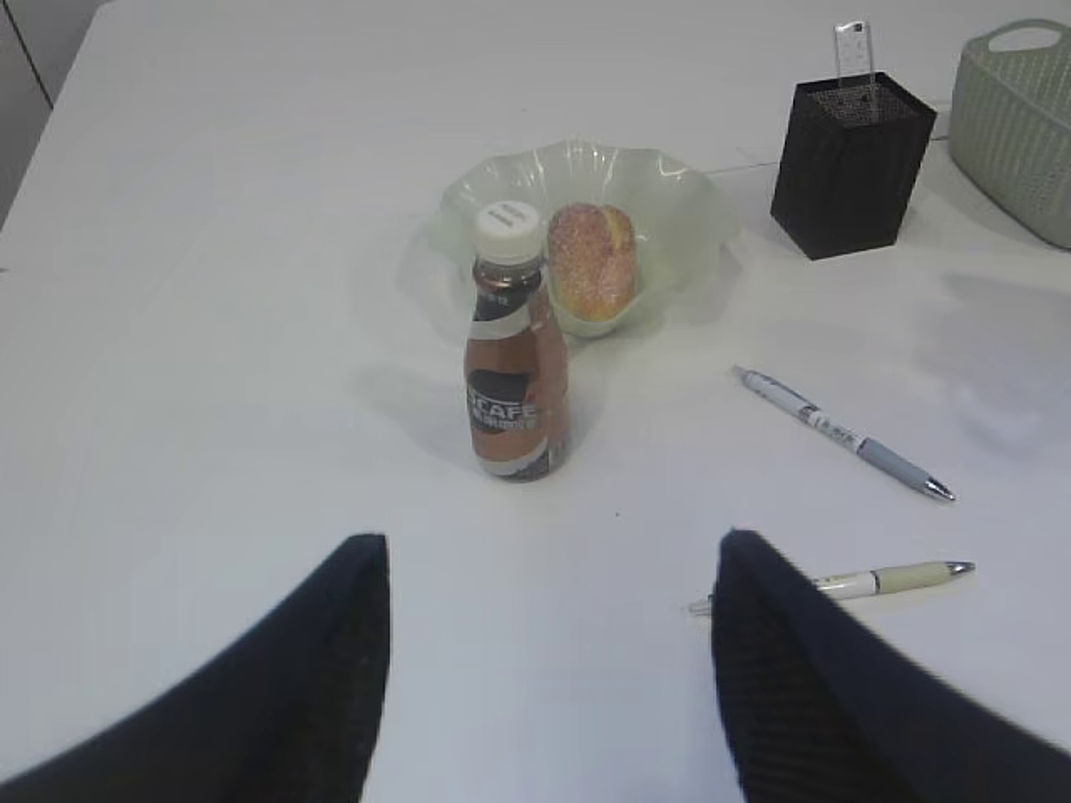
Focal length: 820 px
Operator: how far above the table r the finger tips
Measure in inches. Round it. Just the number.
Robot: 11
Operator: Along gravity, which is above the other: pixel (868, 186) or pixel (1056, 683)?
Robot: pixel (868, 186)
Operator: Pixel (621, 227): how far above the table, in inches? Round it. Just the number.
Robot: 2
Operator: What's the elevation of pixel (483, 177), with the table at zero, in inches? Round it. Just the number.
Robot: 2
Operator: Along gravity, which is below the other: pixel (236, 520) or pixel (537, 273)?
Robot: pixel (236, 520)
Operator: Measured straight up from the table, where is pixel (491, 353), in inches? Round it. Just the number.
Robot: 4
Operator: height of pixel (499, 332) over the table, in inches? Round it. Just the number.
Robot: 4
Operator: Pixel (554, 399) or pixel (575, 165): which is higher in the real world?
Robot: pixel (554, 399)
